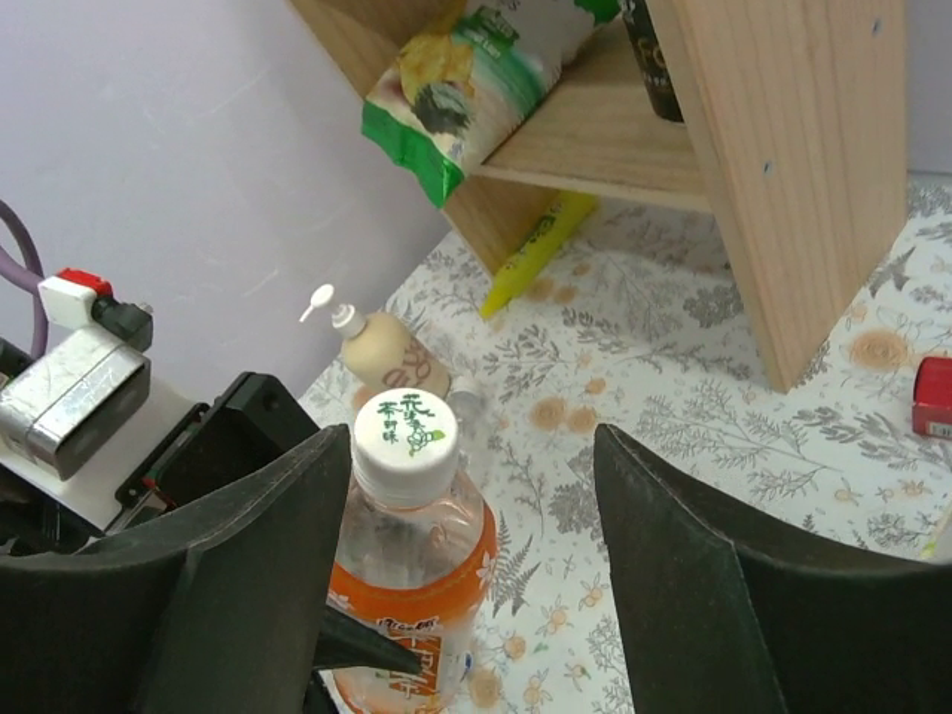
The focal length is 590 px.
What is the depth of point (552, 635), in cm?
46.4
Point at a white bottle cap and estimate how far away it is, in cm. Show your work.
Position in the image: (405, 430)
Edge pixels: (406, 388), (406, 507)
Span in pixels = 507 - 388 = 119 px
Actual span ~ 3.4 cm
Distance = focal length * actual span / span in pixels = 590 * 3.4 / 119 = 16.9 cm
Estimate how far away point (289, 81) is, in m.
0.73
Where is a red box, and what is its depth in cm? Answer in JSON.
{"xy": [927, 409], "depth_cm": 38.2}
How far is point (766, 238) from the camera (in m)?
0.37
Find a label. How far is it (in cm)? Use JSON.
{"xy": [427, 618], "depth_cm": 19.2}
